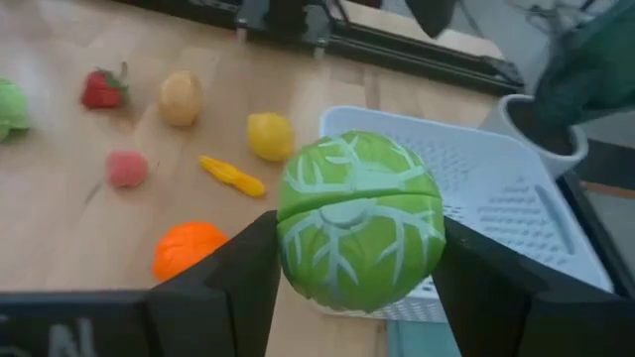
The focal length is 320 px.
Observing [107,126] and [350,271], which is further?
[107,126]

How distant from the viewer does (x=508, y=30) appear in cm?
280.6

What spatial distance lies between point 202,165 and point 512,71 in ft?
1.629

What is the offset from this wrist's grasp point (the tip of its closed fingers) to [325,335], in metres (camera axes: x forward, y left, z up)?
(0.125, 0.004, -0.098)

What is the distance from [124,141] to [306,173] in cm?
26.9

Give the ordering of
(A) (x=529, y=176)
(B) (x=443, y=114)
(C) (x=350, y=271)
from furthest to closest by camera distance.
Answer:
(B) (x=443, y=114)
(A) (x=529, y=176)
(C) (x=350, y=271)

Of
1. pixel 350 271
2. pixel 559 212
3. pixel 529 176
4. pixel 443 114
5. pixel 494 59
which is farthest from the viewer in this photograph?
pixel 494 59

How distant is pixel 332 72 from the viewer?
0.440 metres

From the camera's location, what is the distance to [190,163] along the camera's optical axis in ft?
0.974

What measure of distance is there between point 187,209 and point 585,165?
7.644 feet

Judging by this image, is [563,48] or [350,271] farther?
[563,48]

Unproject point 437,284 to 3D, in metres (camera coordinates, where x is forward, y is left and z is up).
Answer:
(0.088, -0.033, -0.030)

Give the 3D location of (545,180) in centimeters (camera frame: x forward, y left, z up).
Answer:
(26.7, -19.1, -0.5)

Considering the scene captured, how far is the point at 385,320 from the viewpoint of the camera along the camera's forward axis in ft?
0.821

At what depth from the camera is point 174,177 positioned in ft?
0.932

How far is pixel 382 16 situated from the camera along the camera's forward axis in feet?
1.830

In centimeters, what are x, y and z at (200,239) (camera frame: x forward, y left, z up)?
(21.8, 7.9, -4.4)

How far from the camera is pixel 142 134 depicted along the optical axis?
304 mm

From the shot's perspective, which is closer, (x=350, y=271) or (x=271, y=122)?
(x=350, y=271)

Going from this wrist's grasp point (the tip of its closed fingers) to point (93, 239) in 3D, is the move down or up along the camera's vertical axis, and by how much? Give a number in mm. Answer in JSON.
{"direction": "down", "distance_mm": 29}

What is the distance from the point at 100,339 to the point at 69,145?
0.313m

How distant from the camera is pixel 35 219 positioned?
0.235m

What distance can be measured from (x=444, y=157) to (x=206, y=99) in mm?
254

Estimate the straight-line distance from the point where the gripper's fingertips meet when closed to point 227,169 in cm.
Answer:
20.4

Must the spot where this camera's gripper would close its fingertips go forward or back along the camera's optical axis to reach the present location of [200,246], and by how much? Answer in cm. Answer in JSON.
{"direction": "forward", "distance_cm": 10.6}

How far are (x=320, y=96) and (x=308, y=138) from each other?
0.078m

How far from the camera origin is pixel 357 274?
80 mm
